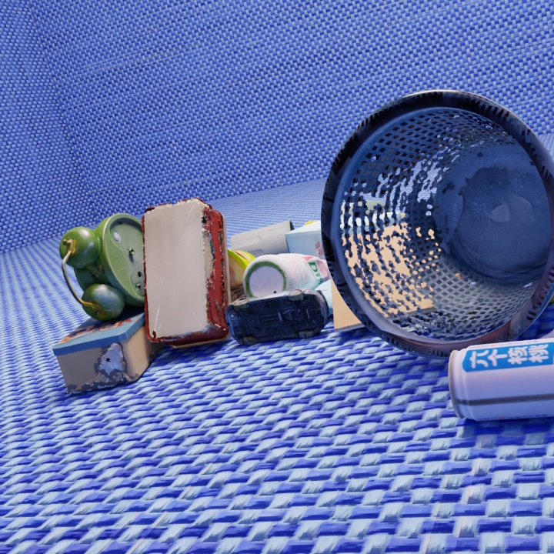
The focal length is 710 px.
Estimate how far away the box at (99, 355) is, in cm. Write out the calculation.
Edges: (61, 372), (160, 346)
Real span across the view ≈ 12.2 cm
Apparent span = sqrt((160 - 61)^2 + (372 - 346)^2) = 102 px
Distance from the camera = focal length * real span / apparent span = 710 * 12.2 / 102 = 84.9 cm
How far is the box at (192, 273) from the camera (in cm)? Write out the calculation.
Edges: (182, 200), (190, 346)
Real span across the view ≈ 17.4 cm
Apparent span = sqrt((190 - 182)^2 + (346 - 200)^2) = 146 px
Distance from the camera = focal length * real span / apparent span = 710 * 17.4 / 146 = 84.6 cm
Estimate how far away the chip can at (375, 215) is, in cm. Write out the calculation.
Edges: (301, 224), (402, 215)
Real span across the view ≈ 16.3 cm
Apparent span = sqrt((402 - 301)^2 + (224 - 215)^2) = 101 px
Distance from the camera = focal length * real span / apparent span = 710 * 16.3 / 101 = 114.6 cm
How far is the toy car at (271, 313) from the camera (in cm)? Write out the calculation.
Edges: (227, 322), (328, 308)
Real span across the view ≈ 11.7 cm
Apparent span = sqrt((328 - 227)^2 + (322 - 308)^2) = 102 px
Distance from the camera = focal length * real span / apparent span = 710 * 11.7 / 102 = 81.4 cm
